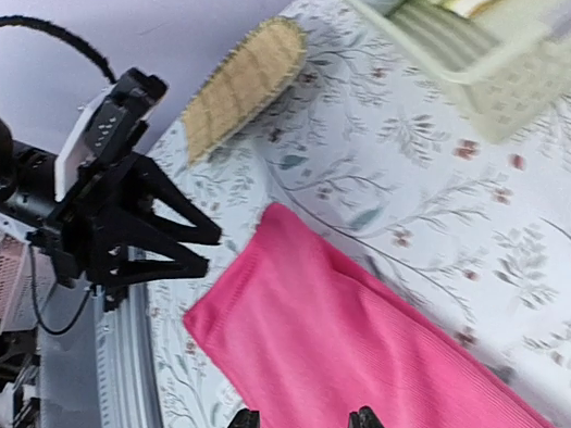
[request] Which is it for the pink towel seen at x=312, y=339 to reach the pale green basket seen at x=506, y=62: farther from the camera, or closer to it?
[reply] closer
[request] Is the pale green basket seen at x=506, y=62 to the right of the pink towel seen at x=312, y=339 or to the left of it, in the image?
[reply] right
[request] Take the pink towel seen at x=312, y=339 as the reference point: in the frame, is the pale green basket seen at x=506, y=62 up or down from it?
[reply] up
